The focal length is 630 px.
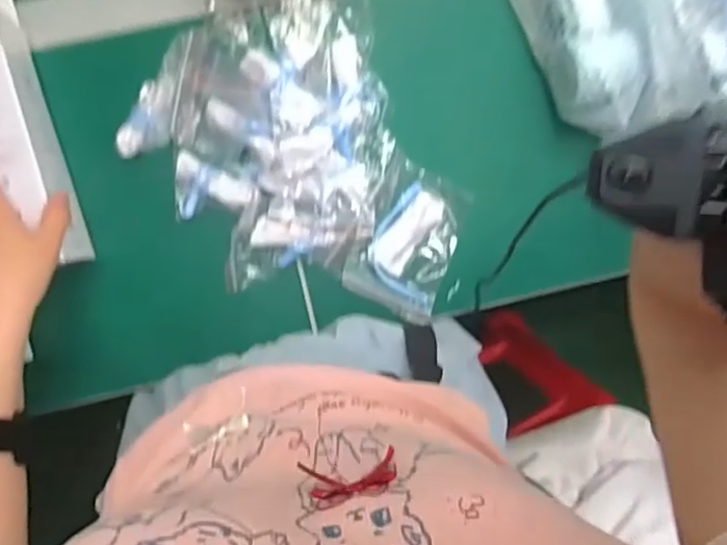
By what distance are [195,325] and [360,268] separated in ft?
0.540

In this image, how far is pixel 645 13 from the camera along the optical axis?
0.492 m

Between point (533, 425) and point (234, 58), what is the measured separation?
1.886 ft

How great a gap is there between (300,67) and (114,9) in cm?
16.9

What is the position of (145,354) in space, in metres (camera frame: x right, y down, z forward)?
(-0.199, 0.074, 0.573)

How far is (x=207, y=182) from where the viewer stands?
52.7cm

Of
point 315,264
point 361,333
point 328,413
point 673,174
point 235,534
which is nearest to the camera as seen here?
point 673,174

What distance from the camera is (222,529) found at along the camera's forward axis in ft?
0.744

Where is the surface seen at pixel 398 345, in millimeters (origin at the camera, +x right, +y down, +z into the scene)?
(26, 54, 463)

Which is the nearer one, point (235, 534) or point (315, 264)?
point (235, 534)

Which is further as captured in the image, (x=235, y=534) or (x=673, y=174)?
(x=235, y=534)

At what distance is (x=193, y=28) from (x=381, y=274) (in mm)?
251

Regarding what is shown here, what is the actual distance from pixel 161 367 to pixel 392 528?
406mm

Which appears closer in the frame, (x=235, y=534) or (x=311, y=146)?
(x=235, y=534)

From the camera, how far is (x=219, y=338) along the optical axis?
58.7cm

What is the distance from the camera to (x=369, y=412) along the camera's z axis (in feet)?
1.086

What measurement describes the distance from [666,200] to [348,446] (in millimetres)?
174

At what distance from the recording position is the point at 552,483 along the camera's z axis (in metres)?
0.708

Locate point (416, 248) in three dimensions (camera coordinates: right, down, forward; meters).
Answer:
(0.047, -0.022, 0.556)

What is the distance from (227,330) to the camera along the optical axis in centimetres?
58.7

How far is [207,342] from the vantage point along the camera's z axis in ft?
1.923

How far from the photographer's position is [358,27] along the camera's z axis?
53.7 centimetres

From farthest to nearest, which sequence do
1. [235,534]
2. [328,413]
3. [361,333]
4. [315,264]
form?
[315,264]
[361,333]
[328,413]
[235,534]
